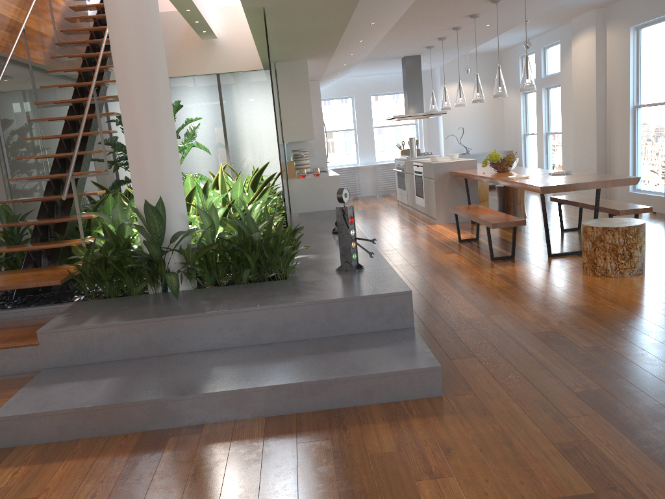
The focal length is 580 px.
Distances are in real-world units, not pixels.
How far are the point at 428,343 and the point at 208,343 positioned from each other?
1.30 m

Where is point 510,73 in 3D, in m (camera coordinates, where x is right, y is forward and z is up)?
(3.54, 11.44, 3.49)

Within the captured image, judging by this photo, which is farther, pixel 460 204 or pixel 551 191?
pixel 460 204

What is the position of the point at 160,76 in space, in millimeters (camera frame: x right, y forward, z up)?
(-1086, 3641, 1090)

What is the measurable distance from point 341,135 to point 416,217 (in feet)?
14.5

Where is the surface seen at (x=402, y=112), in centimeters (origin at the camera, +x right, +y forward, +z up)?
(152, 1252, 297)

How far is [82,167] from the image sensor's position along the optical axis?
16.3 feet

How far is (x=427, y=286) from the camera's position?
15.6 feet

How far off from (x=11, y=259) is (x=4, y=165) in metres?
1.11

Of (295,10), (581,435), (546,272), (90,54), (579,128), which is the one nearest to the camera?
(581,435)

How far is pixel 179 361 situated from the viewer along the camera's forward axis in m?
3.11

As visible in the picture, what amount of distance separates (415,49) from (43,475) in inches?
318

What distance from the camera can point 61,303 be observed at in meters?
3.87

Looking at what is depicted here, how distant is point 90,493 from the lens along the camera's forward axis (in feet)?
7.28

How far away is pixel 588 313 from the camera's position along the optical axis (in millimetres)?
3731

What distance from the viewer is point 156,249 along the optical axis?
3.59 meters

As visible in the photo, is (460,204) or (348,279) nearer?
(348,279)

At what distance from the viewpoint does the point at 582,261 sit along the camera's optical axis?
5.10 m

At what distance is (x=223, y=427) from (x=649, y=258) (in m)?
4.06

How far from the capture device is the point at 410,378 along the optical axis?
273 cm

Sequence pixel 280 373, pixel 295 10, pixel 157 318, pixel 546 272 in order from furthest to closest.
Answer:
pixel 546 272 > pixel 295 10 > pixel 157 318 > pixel 280 373

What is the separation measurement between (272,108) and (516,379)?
5905 mm

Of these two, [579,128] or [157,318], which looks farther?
[579,128]
